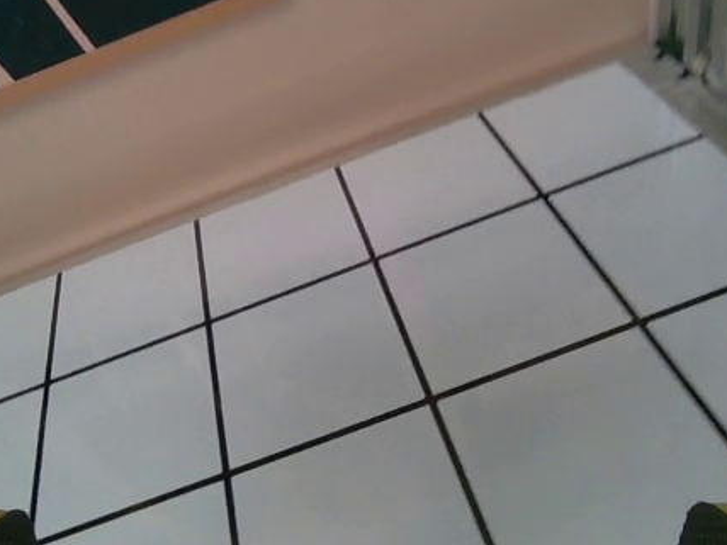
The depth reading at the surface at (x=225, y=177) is 468 mm.
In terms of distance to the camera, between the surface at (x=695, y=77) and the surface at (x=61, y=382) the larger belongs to the surface at (x=695, y=77).
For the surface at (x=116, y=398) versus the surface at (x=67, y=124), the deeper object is the surface at (x=67, y=124).
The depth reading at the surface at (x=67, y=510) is 312 mm.
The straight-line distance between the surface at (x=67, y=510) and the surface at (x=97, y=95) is 249 mm.
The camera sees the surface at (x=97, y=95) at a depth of 417 mm.
